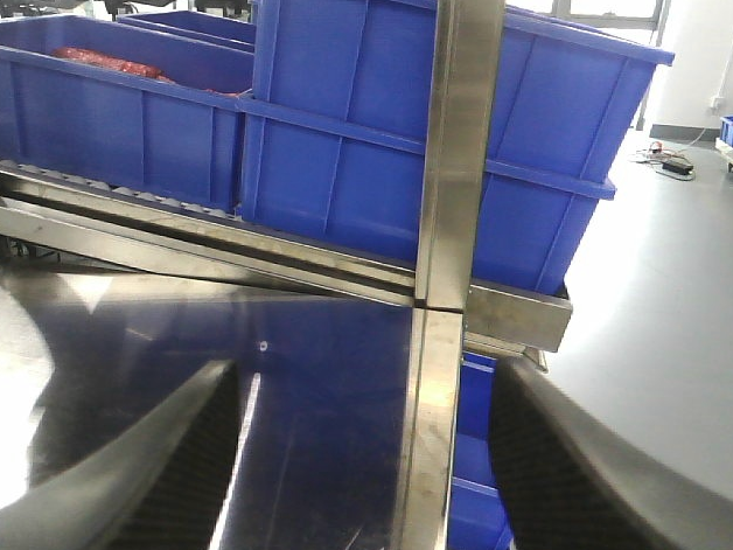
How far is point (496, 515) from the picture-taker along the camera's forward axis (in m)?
0.992

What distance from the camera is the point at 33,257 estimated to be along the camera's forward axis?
2.568ft

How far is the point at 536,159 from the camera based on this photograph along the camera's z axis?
698 mm

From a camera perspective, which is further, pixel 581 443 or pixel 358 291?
pixel 358 291

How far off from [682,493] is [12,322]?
0.699 m

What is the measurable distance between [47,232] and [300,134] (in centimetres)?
35.5

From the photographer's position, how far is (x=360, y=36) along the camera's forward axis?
2.173 ft

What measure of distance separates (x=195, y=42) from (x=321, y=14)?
0.519 meters

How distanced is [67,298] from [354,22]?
0.462m

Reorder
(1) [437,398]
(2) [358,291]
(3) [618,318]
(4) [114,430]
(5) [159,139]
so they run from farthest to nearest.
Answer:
(3) [618,318] → (5) [159,139] → (2) [358,291] → (1) [437,398] → (4) [114,430]

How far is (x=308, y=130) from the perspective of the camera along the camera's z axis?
2.387 ft

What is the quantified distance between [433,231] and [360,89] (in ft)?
0.647

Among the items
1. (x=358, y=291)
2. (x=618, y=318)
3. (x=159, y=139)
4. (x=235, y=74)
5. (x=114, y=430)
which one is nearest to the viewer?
(x=114, y=430)

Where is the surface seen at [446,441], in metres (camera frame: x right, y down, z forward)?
(0.068, 0.142, 0.497)

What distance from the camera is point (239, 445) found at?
484mm

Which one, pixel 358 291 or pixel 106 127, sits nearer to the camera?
pixel 358 291

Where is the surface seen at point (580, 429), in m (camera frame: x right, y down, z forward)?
(0.033, 0.023, 0.089)

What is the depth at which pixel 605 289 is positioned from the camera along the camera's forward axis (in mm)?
2491

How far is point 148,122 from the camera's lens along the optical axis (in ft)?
2.638

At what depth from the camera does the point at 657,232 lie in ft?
10.002

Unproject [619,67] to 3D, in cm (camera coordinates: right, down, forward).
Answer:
(27.8, -22.9, 63.4)

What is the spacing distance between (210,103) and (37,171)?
318 mm
